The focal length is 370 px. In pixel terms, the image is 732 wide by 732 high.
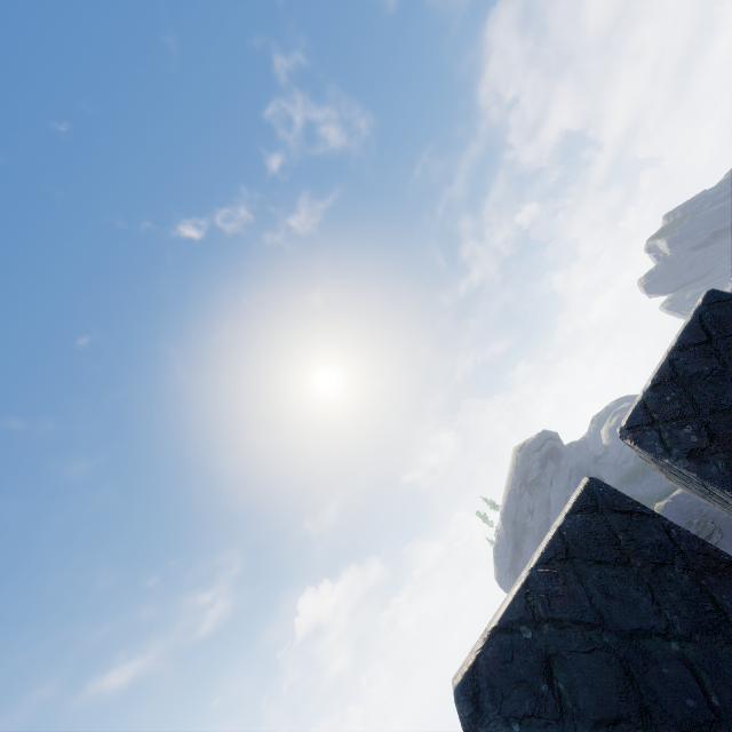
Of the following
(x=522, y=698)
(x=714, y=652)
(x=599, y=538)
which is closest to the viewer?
(x=522, y=698)

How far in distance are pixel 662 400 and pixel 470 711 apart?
8.51 feet

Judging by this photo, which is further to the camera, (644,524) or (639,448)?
(639,448)

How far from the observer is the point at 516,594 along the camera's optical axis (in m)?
1.54

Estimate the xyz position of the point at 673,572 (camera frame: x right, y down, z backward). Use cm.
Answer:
(136, 91, -162)

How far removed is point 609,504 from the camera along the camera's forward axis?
1.88m

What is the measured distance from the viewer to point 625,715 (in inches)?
48.6

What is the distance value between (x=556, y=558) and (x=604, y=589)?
0.20 metres

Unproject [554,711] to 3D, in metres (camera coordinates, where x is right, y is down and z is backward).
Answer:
(0.64, 1.17, -1.24)

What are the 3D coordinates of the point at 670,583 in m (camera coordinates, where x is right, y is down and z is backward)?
(1.31, 0.94, -1.58)

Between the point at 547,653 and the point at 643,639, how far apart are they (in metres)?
0.39

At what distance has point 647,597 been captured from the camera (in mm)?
1530

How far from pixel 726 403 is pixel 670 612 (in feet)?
6.13

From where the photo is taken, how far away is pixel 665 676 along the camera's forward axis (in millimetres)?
1320

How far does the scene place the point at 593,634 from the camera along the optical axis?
1420 mm

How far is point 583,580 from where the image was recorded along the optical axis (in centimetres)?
158

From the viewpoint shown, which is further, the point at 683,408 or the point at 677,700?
the point at 683,408

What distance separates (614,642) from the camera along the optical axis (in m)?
1.40

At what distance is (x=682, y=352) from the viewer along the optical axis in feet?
9.18

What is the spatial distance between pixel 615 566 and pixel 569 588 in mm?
268

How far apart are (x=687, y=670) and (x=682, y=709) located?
0.47 feet

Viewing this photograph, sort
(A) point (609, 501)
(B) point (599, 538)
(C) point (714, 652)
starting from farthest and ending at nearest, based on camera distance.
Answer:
(A) point (609, 501)
(B) point (599, 538)
(C) point (714, 652)

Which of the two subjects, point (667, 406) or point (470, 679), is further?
point (667, 406)
